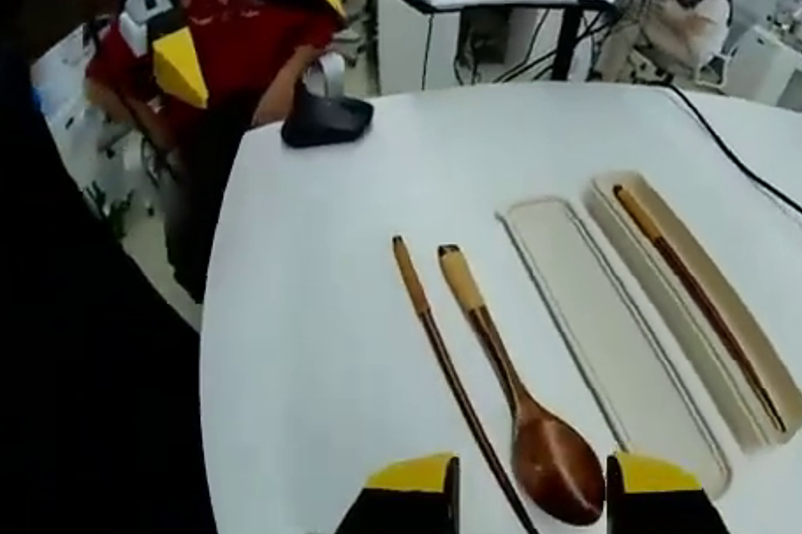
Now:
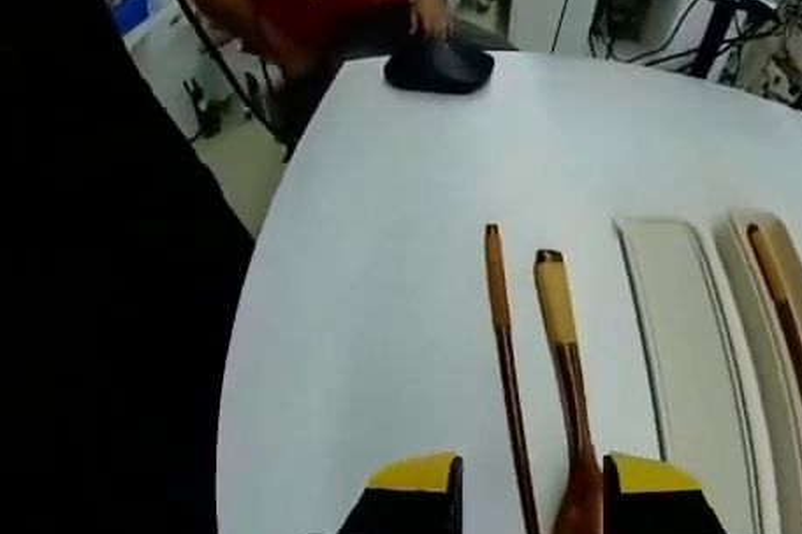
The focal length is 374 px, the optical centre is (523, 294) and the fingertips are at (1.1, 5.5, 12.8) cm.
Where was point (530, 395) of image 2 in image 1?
[459, 356]
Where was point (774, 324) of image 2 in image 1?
[656, 258]
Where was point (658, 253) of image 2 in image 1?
[538, 226]
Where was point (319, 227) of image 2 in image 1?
[255, 271]
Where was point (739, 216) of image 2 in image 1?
[602, 181]
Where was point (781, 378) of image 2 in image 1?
[676, 300]
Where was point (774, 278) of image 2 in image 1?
[646, 222]
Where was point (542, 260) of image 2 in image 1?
[443, 253]
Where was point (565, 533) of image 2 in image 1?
[524, 456]
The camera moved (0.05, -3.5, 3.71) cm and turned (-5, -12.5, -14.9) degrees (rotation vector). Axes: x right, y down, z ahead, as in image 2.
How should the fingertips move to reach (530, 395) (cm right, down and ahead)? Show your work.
Same point in image 1: (459, 356)
Lens distortion: small
Without the rotation = (459, 356) rotated by (5, 12.5, 14.9) degrees = (531, 315)
Shift in y = 315 − 395 = -80 px
Pixels from centre = 315 − 294 = 21 px
Depth = (focal length × move down − pixels from centre × move ahead) / shift = (374 × (-3.5) − 21 × 3.71) / (-80) = (-1309 − 77.91) / (-80) = -1386.91 / (-80) = 17.3 cm
Right of the camera = (x − centre x) × depth / focal length = (530 − 523) × 17.3 / 374 = 0.3 cm
Down from the camera = (y − centre y) × depth / focal length = (395 − 294) × 17.3 / 374 = 4.7 cm
Offset = (right, down, depth) − fingertips = (0.3, 4.7, 17.3) − (1.1, 5.5, 12.8) = (-0.8, -0.8, 4.5) cm
Is that point where the fingertips would close? no
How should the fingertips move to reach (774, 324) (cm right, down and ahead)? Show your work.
Same point in image 1: (656, 258)
Lens distortion: too large to triangulate
Depth by eye ≈ 19.4 cm
Right of the camera ≈ 15.7 cm
Down from the camera ≈ 1.8 cm
Offset = (right, down, depth) − fingertips = (15.7, 1.8, 19.4) − (1.1, 5.5, 12.8) = (14.6, -3.7, 6.6) cm
Is that point where the fingertips would close? no
